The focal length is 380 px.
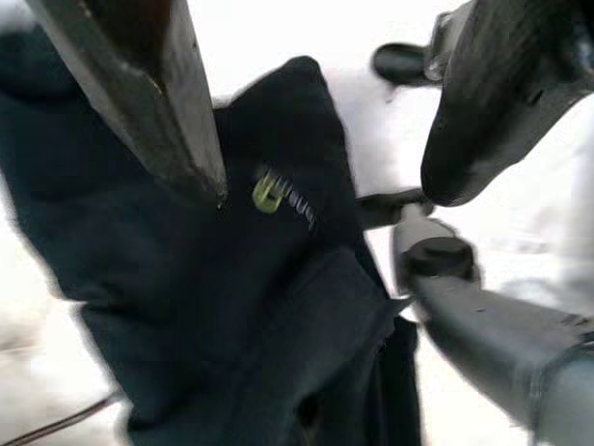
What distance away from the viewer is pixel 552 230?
2.560 ft

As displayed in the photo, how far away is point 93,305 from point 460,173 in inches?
5.38

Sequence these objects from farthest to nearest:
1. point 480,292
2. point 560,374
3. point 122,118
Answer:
point 480,292 > point 560,374 > point 122,118

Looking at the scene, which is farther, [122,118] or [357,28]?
[357,28]

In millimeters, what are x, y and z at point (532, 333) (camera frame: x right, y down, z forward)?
(164, 77, 267)

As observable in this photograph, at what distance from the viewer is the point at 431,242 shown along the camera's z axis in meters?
0.441

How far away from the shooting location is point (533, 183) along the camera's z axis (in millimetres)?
748

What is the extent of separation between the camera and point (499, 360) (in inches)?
10.87

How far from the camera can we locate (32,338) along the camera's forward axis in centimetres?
86.6

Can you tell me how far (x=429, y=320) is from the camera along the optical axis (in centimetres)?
36.3

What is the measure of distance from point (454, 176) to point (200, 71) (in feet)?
0.196

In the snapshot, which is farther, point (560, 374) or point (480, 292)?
point (480, 292)

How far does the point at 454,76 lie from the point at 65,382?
1088 mm

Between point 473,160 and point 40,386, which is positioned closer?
point 473,160

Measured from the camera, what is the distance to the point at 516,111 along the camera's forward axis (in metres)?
0.064

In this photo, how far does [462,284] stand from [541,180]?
0.509 metres

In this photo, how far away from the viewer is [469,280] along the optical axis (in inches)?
15.39

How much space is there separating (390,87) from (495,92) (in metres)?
0.674

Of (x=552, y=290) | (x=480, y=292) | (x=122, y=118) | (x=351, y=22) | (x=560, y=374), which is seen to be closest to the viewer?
(x=122, y=118)

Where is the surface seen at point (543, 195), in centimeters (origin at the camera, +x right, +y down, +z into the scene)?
(48.3, -5.4, 75.7)

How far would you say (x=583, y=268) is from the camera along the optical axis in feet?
2.654

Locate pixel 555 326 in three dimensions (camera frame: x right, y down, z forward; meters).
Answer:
(0.179, 0.072, 0.265)
